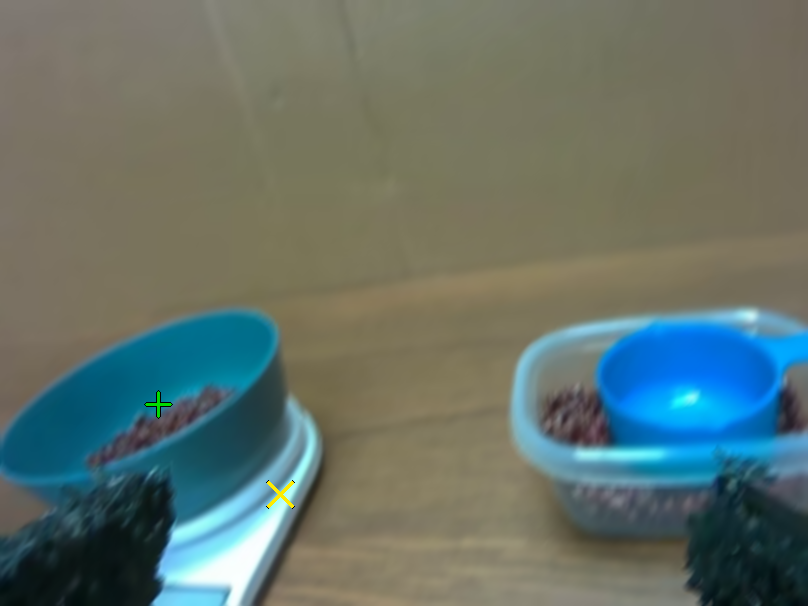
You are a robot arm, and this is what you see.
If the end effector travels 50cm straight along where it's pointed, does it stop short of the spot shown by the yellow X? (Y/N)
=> N
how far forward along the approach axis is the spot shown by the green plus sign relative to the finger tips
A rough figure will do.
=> approximately 27cm
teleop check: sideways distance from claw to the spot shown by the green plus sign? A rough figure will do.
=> left: 21cm
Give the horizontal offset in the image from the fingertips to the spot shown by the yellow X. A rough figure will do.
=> left: 10cm
